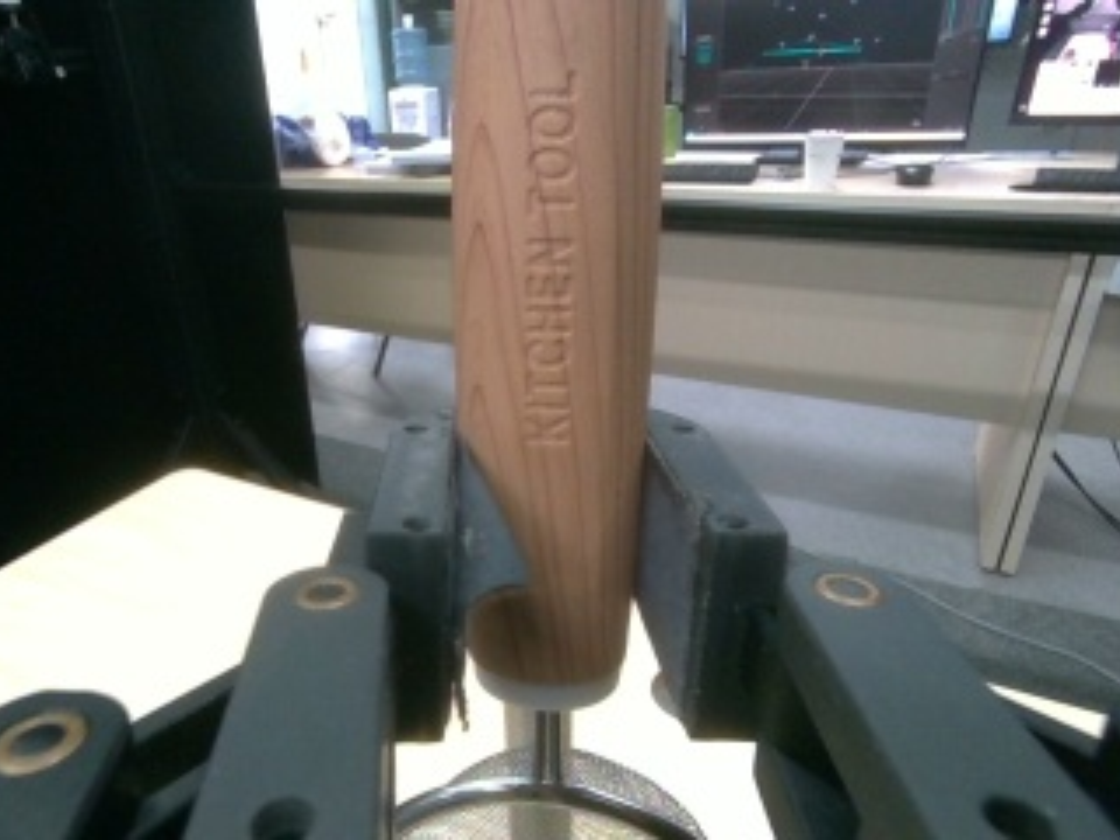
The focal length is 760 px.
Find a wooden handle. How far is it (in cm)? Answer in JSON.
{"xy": [558, 106], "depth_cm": 7.8}
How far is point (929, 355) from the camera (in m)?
1.333
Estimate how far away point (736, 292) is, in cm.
141.8
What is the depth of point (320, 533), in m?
0.625
